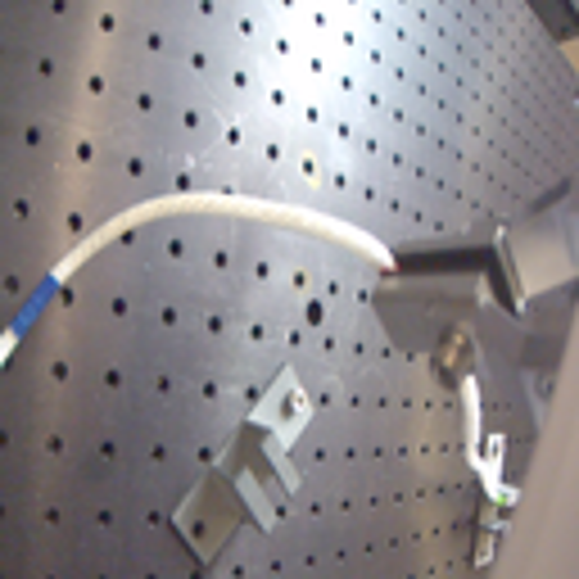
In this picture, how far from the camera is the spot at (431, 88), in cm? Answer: Measured from the camera, the spot at (431, 88) is 34.4 centimeters away.
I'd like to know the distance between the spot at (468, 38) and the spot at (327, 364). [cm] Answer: Measured in 3D, the distance from the spot at (468, 38) to the spot at (327, 364) is 26.1 centimeters.
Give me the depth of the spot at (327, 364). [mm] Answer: The estimated depth of the spot at (327, 364) from the camera is 280 millimeters.
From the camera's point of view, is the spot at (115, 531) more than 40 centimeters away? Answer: No.
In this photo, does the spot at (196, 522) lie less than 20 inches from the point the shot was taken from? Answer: Yes.
